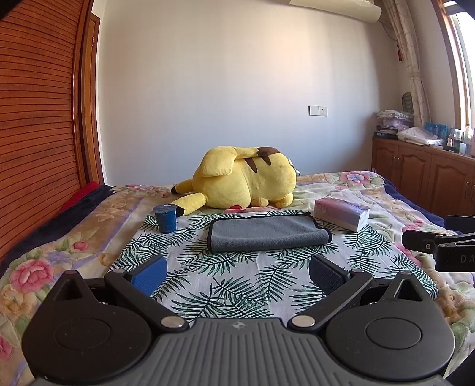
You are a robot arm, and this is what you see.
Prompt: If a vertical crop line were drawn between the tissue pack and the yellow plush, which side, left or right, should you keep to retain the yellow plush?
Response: left

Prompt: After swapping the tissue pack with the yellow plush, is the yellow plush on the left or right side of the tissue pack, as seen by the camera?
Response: right

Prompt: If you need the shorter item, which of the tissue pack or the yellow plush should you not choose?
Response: the yellow plush

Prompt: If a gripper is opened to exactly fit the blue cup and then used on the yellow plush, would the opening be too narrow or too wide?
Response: too narrow

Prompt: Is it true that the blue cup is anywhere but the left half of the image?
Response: no

